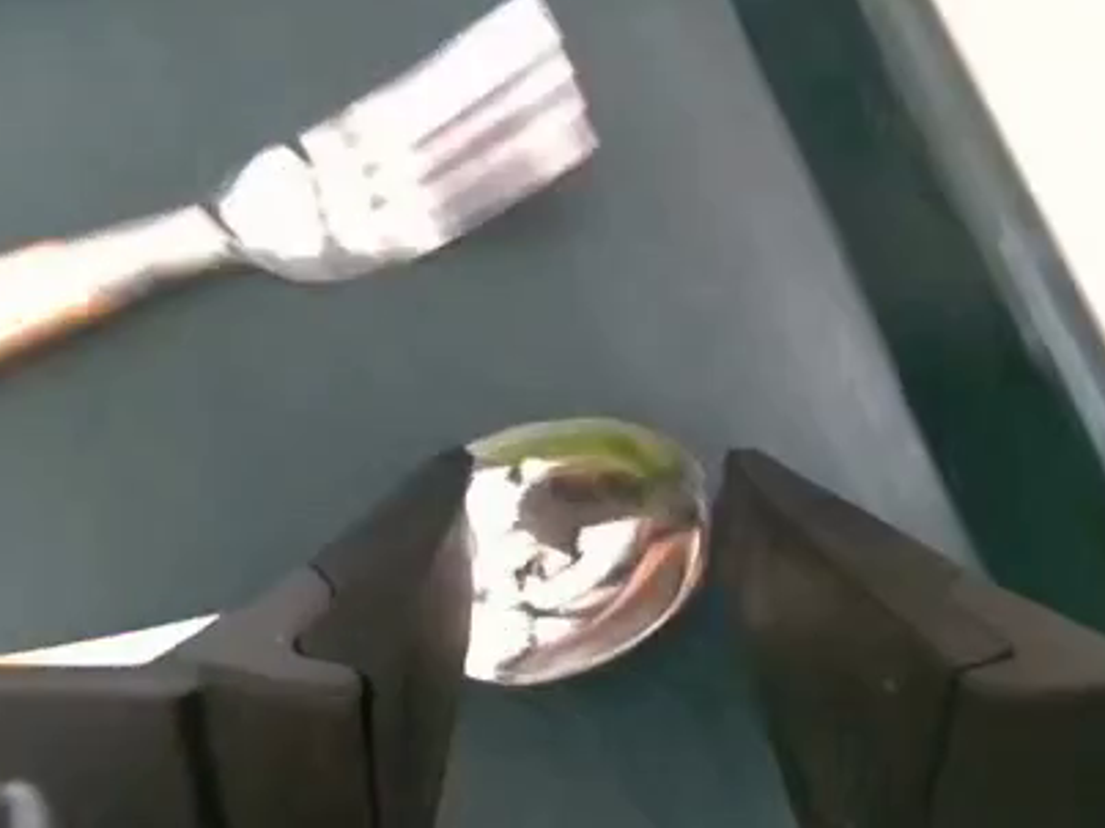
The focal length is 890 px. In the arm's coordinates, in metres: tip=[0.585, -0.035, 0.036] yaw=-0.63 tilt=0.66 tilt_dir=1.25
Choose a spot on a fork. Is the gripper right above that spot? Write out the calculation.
Fork: pixel (349, 201)
Where the gripper would land: (614, 498)
Gap right in the picture: about -0.044 m
Gap up in the picture: about 0.051 m
Picture right, in the arm's axes = (cos(yaw), sin(yaw)) = (cos(-0.63), sin(-0.63)) = (0.808, -0.589)
Picture up, in the arm's axes = (-sin(yaw), cos(yaw)) = (0.589, 0.808)
Move = gap right * picture right + gap up * picture up = -0.044 * (0.808, -0.589) + 0.051 * (0.589, 0.808) = (-0.006, 0.067) m
Goal = tip + move = (0.585, -0.035) + (-0.006, 0.067) = (0.579, 0.032) m
Distance to move = sqrt((-0.006)^2 + 0.067^2) = 0.067 m
Lined up (within 0.02 m)? 0.067 >= 0.02, so no
